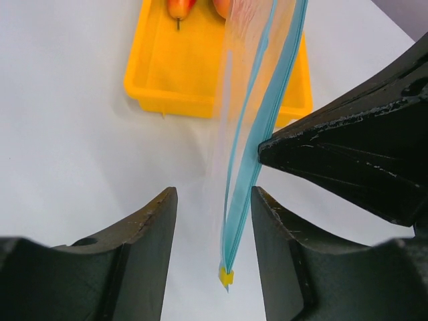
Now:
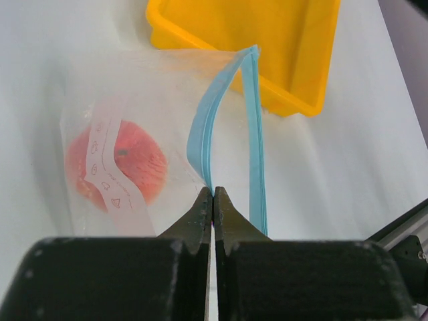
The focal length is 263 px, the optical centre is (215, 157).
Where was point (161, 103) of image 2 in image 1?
[163, 156]
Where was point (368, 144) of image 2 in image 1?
hidden
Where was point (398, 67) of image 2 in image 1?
[401, 30]
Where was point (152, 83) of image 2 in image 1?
[152, 142]
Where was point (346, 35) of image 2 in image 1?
[327, 26]
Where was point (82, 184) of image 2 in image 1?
hidden
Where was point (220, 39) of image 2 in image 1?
[201, 82]
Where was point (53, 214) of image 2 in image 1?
hidden
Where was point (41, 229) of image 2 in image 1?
hidden
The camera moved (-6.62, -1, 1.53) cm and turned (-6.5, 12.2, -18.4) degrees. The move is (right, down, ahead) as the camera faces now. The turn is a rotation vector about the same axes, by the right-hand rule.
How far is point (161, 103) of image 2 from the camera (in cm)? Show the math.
In image 1: (163, 156)
Lens distortion: small
With the camera's turn undone = (163, 156) rotated by (6.5, -12.2, 18.4) degrees = (110, 98)
Shift in x = 110 - 161 = -51 px
Pixels from centre = 110 - 215 = -105 px
Depth = (focal length * move right - pixels from centre * move ahead) / shift = (263 * (-6.62) - (-105) * 1.53) / (-51) = (-1741.06 - (-160.65)) / (-51) = -1580.41 / (-51) = 31.0 cm
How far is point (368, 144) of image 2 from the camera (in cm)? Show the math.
In image 1: hidden, so can't triangulate
Depth by eye ~ 47.9 cm
